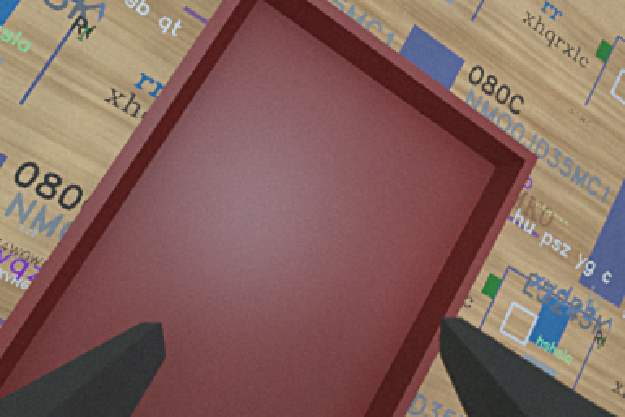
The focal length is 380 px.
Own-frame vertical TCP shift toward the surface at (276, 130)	up
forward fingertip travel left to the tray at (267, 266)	8 cm
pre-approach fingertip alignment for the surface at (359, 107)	3 cm right; 9 cm up
